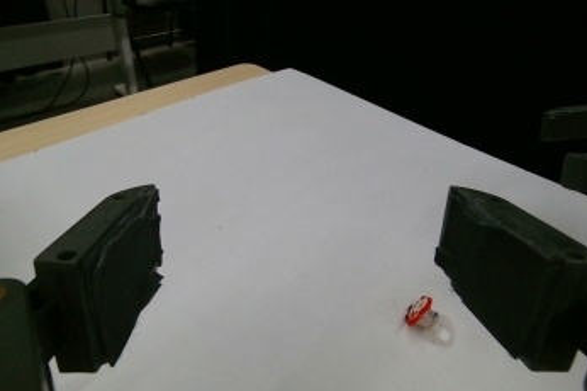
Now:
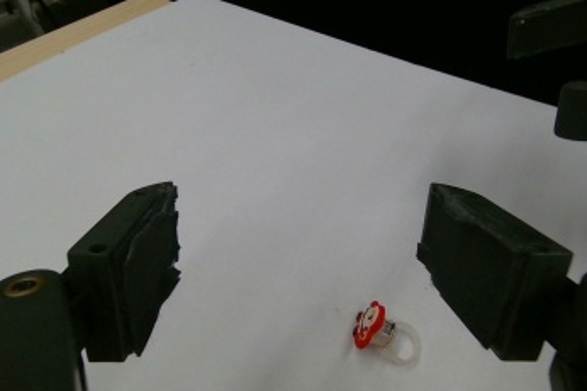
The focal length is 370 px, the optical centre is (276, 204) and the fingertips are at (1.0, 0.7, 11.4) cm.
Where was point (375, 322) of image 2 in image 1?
[423, 305]
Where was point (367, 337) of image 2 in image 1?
[417, 316]
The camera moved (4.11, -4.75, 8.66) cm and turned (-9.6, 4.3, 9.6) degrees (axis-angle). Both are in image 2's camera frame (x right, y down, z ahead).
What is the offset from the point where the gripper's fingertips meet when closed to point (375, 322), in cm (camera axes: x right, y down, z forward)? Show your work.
Same point in image 1: (423, 305)
Lens distortion: small
Without the rotation = (423, 305) rotated by (9.6, -4.3, -9.6) degrees = (397, 217)
Parallax in y = 217 − 322 = -105 px
Pixels from centre = 217 − 204 = 13 px
Depth = (focal length × move down − pixels from centre × move ahead) ÷ parallax = (370 × (-4.75) − 13 × 8.66) ÷ (-105) = (-1757.5 − 112.58) ÷ (-105) = -1870.08 ÷ (-105) = 17.8 cm
Right of the camera = (x − centre x) × depth ÷ focal length = (375 − 276) × 17.8 ÷ 370 = 4.8 cm
Down from the camera = (y − centre y) × depth ÷ focal length = (322 − 204) × 17.8 ÷ 370 = 5.7 cm
From the fingertips = (right, down, depth) − fingertips = (4.8, 5.7, 17.8) − (1.0, 0.7, 11.4) = (3.8, 5.0, 6.4) cm
Between the fingers? no
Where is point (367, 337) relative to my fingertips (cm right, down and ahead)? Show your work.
Same point in image 1: (417, 316)
Lens distortion: small
Without the rotation = (417, 316) rotated by (9.6, -4.3, -9.6) degrees = (393, 228)
Parallax in y = 228 − 337 = -109 px
Pixels from centre = 228 − 204 = 24 px
Depth = (focal length × move down − pixels from centre × move ahead) ÷ parallax = (370 × (-4.75) − 24 × 8.66) ÷ (-109) = (-1757.5 − 207.84) ÷ (-109) = -1965.34 ÷ (-109) = 18.0 cm
Right of the camera = (x − centre x) × depth ÷ focal length = (367 − 276) × 18.0 ÷ 370 = 4.4 cm
Down from the camera = (y − centre y) × depth ÷ focal length = (337 − 204) × 18.0 ÷ 370 = 6.5 cm
From the fingertips = (right, down, depth) − fingertips = (4.4, 6.5, 18.0) − (1.0, 0.7, 11.4) = (3.4, 5.8, 6.6) cm
Between the fingers? no
